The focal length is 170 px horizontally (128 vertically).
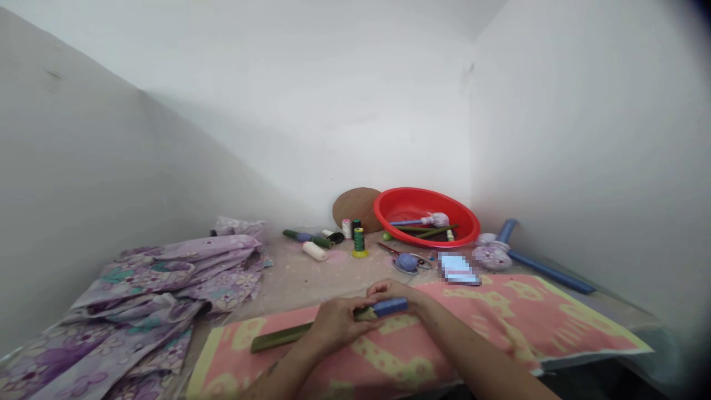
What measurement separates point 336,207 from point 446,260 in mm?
472

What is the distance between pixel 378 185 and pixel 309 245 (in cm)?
46.8

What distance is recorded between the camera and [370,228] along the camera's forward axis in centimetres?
85.0

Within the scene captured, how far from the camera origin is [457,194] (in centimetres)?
88.6

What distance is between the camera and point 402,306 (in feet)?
1.000

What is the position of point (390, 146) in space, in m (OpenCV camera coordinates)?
(0.198, -0.331, 0.837)

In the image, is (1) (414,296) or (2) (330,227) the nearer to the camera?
(1) (414,296)

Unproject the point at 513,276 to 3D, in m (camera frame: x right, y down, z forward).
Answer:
(0.424, 0.271, 0.450)

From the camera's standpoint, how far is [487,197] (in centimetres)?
87.6

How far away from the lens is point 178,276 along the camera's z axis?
1.268 ft

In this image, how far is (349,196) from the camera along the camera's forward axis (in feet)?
2.596

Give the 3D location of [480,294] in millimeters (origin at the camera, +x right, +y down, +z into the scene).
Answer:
(293, 286, 390)

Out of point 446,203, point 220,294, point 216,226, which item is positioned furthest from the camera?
point 446,203

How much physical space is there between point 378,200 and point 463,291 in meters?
0.423

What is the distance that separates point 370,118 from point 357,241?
0.727 m

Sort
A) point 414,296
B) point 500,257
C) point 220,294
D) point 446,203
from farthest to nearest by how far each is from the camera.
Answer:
point 446,203 > point 500,257 > point 220,294 > point 414,296

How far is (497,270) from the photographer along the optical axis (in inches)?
19.02

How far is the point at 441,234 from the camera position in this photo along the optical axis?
2.256 feet

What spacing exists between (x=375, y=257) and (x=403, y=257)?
0.126m

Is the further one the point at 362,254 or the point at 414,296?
the point at 362,254

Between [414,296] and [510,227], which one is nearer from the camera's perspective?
[414,296]

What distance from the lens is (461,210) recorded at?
704 millimetres

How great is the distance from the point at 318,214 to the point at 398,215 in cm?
39.1
